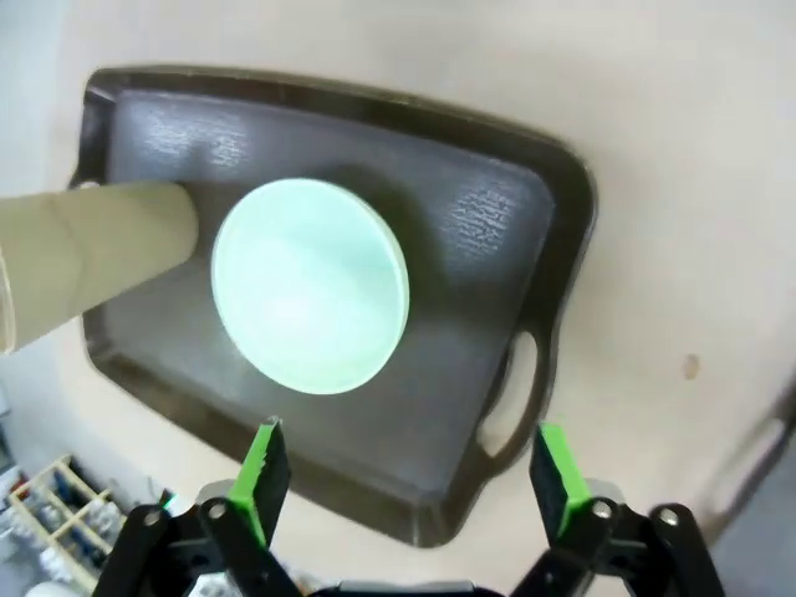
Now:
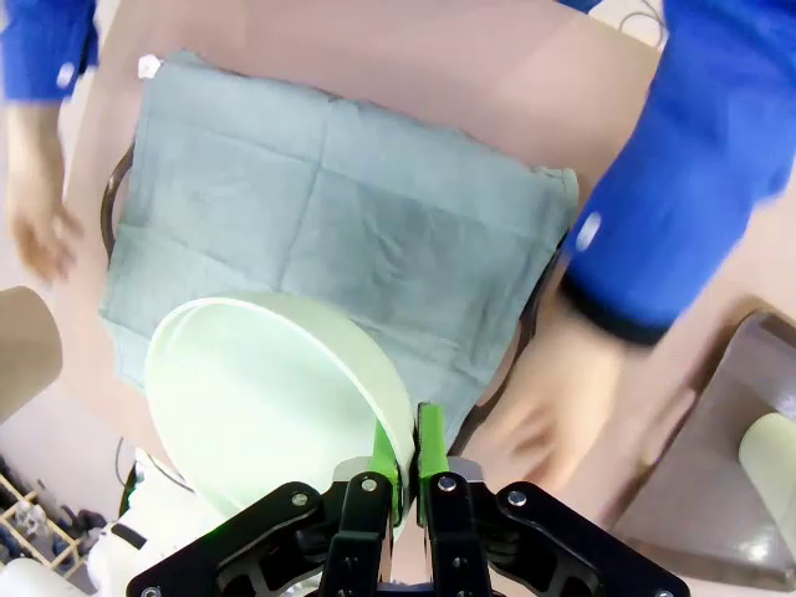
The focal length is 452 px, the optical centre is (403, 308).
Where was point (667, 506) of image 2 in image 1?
[739, 557]
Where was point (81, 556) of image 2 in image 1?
hidden
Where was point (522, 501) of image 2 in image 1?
on the gripper
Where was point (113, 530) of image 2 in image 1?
hidden
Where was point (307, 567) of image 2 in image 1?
on the gripper
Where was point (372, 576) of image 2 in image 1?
on the gripper
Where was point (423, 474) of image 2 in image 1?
on the gripper
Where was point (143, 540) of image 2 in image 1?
hidden
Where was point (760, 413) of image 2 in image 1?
out of view
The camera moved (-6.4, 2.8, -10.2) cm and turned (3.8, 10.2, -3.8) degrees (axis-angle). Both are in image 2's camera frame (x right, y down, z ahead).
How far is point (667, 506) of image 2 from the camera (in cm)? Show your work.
Same point in image 1: (739, 557)
Lens distortion: too large to triangulate
Depth: about 37.8 cm
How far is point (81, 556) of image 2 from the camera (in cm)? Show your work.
Same point in image 1: hidden, so can't triangulate
Depth: about 203.5 cm
